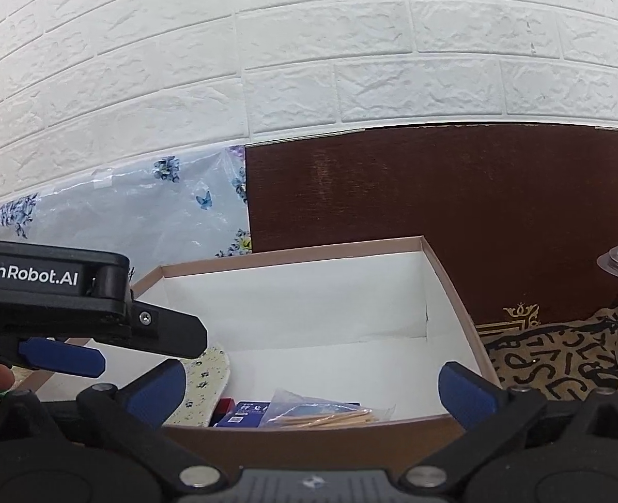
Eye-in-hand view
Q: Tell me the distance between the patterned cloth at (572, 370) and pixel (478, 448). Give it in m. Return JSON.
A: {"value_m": 0.335}
